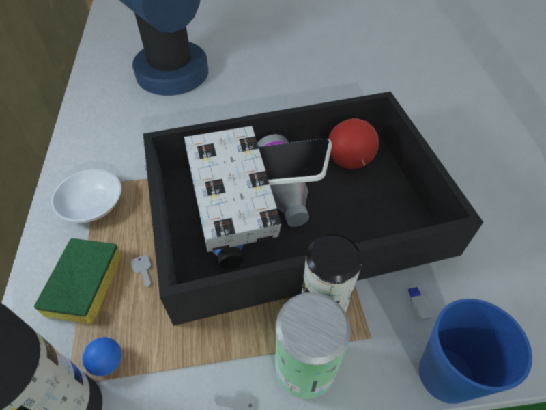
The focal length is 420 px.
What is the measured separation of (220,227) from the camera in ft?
1.546

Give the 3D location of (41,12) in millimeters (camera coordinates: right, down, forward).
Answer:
(-643, -533, 1155)

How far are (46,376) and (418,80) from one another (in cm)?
75.2

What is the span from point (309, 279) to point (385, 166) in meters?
0.309

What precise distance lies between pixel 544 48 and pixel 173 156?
79.2 centimetres

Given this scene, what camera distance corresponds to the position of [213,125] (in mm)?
600

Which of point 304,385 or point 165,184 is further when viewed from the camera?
point 165,184

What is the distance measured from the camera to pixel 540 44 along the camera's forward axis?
87.3 cm

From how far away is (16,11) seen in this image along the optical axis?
1.015 m

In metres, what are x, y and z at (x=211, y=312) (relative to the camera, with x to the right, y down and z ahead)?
(-0.073, 0.127, 0.491)

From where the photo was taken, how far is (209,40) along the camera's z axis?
883 millimetres

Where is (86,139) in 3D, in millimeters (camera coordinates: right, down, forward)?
(-312, -110, 695)

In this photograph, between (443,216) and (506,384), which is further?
(443,216)

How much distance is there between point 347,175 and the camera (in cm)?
63.6

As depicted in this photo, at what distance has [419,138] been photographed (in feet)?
1.911

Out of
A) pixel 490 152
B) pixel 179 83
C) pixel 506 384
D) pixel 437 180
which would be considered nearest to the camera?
pixel 506 384

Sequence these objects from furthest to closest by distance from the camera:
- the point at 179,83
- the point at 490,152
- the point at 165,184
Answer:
the point at 179,83 > the point at 490,152 > the point at 165,184

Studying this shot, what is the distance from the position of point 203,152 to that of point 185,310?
0.192m

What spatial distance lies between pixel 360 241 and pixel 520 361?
0.231 metres

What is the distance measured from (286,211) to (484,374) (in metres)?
0.287

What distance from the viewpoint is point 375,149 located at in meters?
0.604

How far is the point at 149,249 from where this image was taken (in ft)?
1.832

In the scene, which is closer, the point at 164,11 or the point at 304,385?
the point at 304,385
